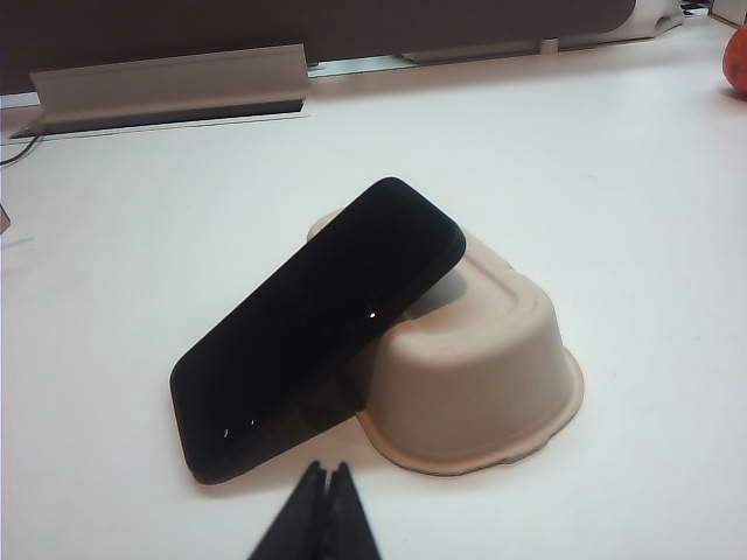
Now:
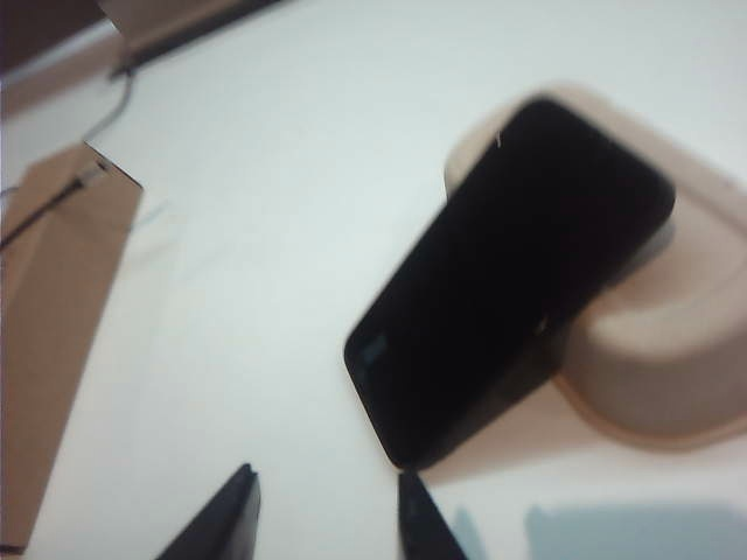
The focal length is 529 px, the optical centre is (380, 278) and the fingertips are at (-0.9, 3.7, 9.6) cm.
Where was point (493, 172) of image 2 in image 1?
[347, 220]
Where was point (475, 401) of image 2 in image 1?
[285, 400]
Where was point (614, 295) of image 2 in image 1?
[414, 322]
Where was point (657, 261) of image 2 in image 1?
[450, 305]
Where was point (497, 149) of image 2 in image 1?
[355, 206]
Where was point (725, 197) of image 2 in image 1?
[504, 273]
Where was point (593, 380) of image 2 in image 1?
[389, 398]
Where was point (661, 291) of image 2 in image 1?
[449, 322]
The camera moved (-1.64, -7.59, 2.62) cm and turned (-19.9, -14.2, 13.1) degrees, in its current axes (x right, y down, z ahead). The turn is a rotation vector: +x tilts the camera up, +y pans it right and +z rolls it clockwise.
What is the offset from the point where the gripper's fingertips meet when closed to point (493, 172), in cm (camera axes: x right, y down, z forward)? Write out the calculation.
Match in image 1: (347, 220)
Lens distortion: small
Without the rotation = (347, 220) rotated by (19.9, 14.2, -13.1) degrees = (446, 11)
Disparity in y = 11 − 172 = -161 px
Pixels from centre = 11 − 278 = -267 px
Depth = (focal length × move down − pixels from centre × move ahead) / disparity = (529 × (-7.59) − (-267) × 2.62) / (-161) = (-4015.11 − (-699.54)) / (-161) = -3315.57 / (-161) = 20.6 cm
Right of the camera = (x − centre x) × depth / focal length = (493 − 380) × 20.6 / 529 = 4.4 cm
Down from the camera = (y − centre y) × depth / focal length = (172 − 278) × 20.6 / 529 = -4.1 cm
Offset = (right, down, depth) − fingertips = (4.4, -4.1, 20.6) − (-0.9, 3.7, 9.6) = (5.3, -7.8, 11.0) cm
Between the fingers? no
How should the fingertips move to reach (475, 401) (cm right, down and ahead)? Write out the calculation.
Match in image 1: (285, 400)
Lens distortion: small
Without the rotation = (285, 400) rotated by (19.9, 14.2, -13.1) degrees = (426, 217)
Disparity in y = 217 − 401 = -184 px
Pixels from centre = 217 − 278 = -61 px
Depth = (focal length × move down − pixels from centre × move ahead) / disparity = (529 × (-7.59) − (-61) × 2.62) / (-184) = (-4015.11 − (-159.82)) / (-184) = -3855.29 / (-184) = 21.0 cm
Right of the camera = (x − centre x) × depth / focal length = (475 − 380) × 21.0 / 529 = 3.8 cm
Down from the camera = (y − centre y) × depth / focal length = (401 − 278) × 21.0 / 529 = 4.9 cm
Offset = (right, down, depth) − fingertips = (3.8, 4.9, 21.0) − (-0.9, 3.7, 9.6) = (4.7, 1.2, 11.4) cm
Between the fingers? no
